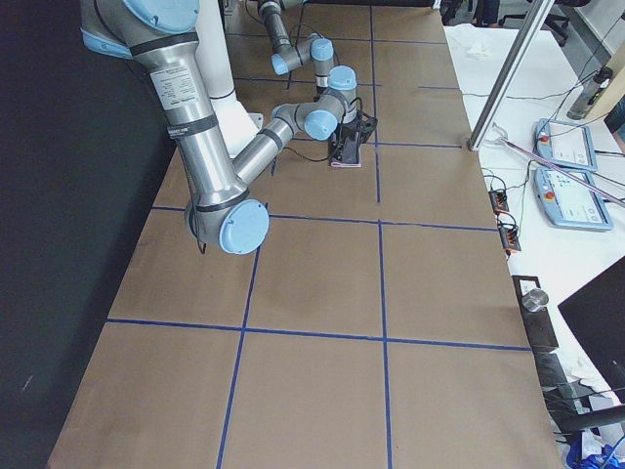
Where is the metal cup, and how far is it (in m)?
(533, 300), 1.078 m
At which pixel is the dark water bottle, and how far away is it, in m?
(601, 79), 1.563 m
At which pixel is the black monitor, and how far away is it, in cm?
(595, 313), 88.4 cm
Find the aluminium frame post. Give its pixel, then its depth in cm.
(506, 82), 118.5 cm
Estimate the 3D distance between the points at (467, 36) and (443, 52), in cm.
44.3
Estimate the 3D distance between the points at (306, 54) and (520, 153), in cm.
101.1
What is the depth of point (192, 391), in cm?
93.0
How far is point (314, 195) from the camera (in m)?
1.304
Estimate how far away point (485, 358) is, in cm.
97.6
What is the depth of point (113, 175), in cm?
117.3
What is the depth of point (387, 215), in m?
1.254
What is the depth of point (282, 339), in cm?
100.5
